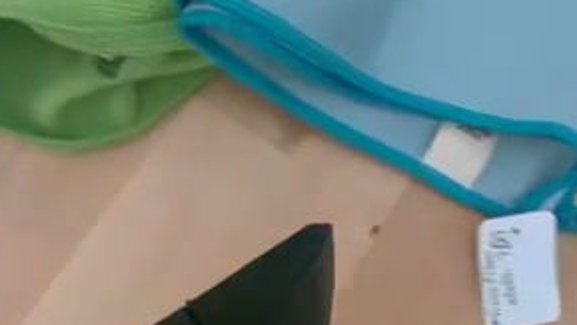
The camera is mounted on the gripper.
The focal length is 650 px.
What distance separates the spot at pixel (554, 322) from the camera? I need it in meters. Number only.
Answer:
0.265
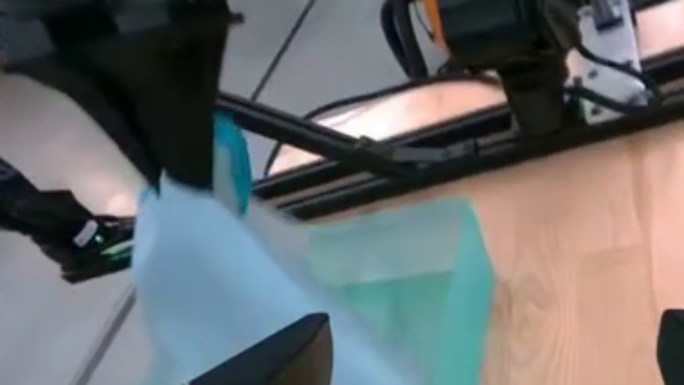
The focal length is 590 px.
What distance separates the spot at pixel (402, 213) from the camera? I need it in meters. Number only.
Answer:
0.435
